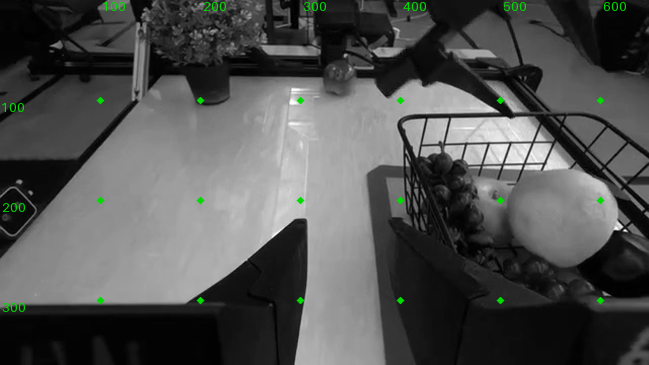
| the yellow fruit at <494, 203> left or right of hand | right |
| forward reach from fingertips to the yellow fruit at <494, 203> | 20.1 centimeters |
